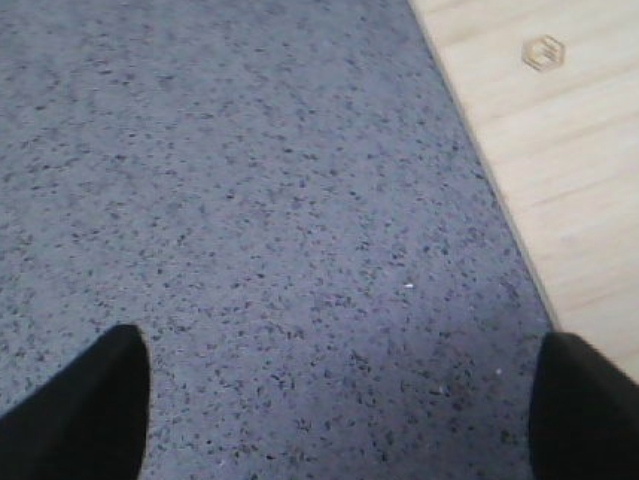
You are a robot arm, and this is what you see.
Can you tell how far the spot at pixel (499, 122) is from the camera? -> Approx. 29.1 centimeters
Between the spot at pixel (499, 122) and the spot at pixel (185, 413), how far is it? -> Approx. 16.9 centimeters
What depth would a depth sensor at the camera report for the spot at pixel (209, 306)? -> Approx. 30.9 centimeters
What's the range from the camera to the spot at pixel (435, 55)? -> Approx. 31.6 centimeters
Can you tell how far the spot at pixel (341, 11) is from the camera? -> Approx. 34.7 centimeters
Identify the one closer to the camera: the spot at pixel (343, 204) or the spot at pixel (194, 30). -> The spot at pixel (343, 204)
